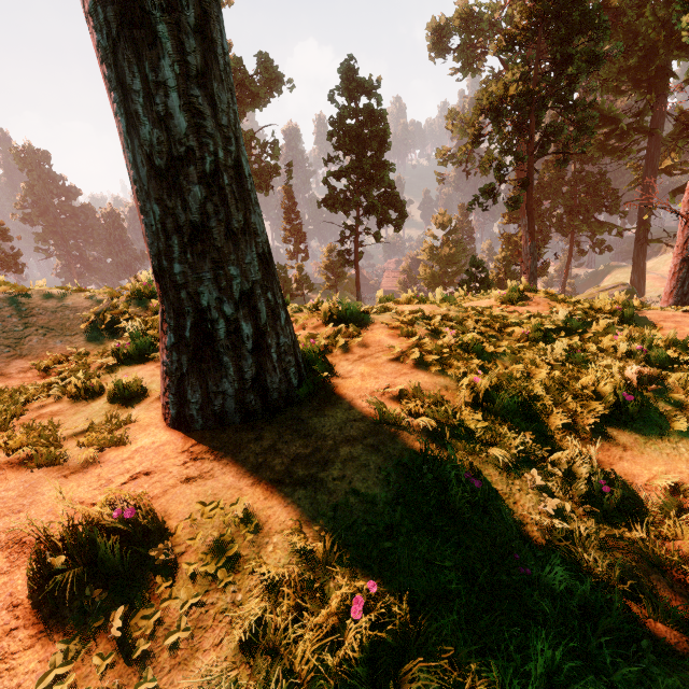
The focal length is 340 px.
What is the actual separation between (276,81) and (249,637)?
1808 inches

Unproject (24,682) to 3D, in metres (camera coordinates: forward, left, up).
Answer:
(1.78, 1.66, -1.75)

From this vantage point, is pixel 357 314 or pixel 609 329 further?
pixel 609 329

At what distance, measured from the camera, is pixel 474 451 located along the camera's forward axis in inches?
122

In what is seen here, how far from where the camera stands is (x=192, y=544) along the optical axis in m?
2.33

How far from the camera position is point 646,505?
2.86 meters

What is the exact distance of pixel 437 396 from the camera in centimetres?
363

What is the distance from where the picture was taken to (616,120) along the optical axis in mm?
36625

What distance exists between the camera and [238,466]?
290cm

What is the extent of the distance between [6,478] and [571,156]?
5898cm

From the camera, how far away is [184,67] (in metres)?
2.52

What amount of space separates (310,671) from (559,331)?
6542 mm

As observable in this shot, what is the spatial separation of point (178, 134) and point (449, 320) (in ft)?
16.2

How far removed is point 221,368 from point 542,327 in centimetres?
578

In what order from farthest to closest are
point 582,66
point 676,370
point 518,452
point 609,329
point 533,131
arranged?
point 533,131
point 582,66
point 609,329
point 676,370
point 518,452

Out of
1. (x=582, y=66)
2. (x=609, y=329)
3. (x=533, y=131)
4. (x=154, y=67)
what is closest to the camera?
(x=154, y=67)

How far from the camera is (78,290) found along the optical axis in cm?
699

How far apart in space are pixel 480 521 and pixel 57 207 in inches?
4061

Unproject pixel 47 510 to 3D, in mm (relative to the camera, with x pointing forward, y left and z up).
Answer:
(2701, 2326, -1304)

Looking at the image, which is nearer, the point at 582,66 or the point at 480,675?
the point at 480,675

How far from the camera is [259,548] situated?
2.30 meters

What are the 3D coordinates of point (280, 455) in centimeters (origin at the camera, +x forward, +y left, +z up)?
(299, 56, -97)

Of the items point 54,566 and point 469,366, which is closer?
point 54,566
